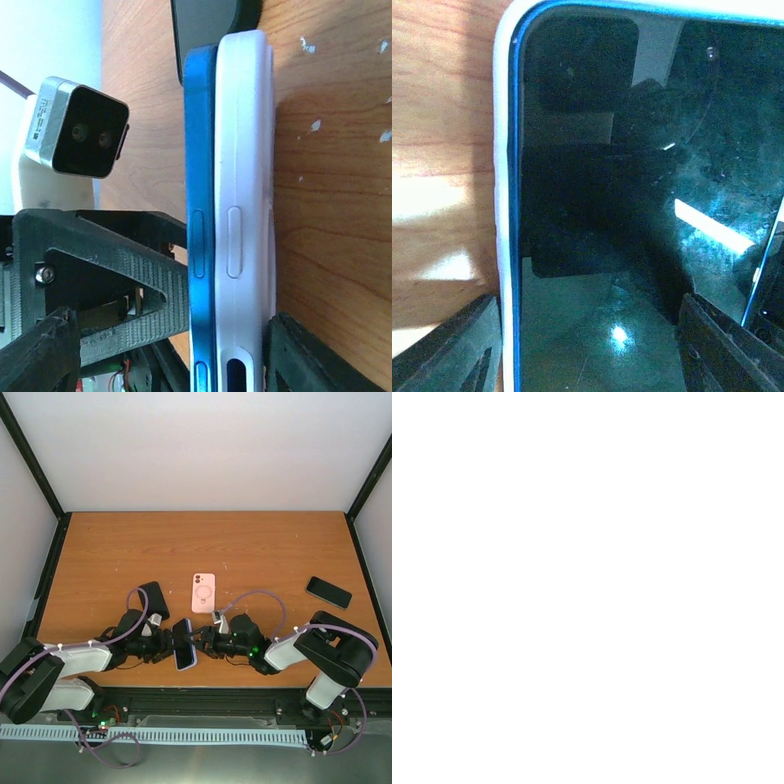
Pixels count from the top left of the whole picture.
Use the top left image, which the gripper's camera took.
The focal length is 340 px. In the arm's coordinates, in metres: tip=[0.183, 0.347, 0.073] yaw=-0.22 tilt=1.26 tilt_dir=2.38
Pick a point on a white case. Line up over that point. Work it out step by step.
White case: pixel (247, 174)
Spot straight below the gripper: (348, 300)
Offset right in the image: about 0.017 m (measured in the arm's xy plane; from this camera angle, the point appears left of the landing spot)
Offset up in the image: about 0.040 m
Image right, in the arm's axes = (cos(yaw), sin(yaw)) = (cos(-0.22), sin(-0.22)) = (0.976, -0.218)
Image up, in the arm's axes = (-sin(yaw), cos(yaw)) = (0.218, 0.976)
Move = offset right * image right + offset up * image up = 0.017 * (0.976, -0.218) + 0.040 * (0.218, 0.976) = (0.025, 0.035) m
Target = tip + move = (0.183, 0.347) + (0.025, 0.035) = (0.208, 0.382) m
Length of the move = sqrt(0.025^2 + 0.035^2) = 0.043 m
Lined up to begin with (within 0.02 m)? 0.043 >= 0.02, so no
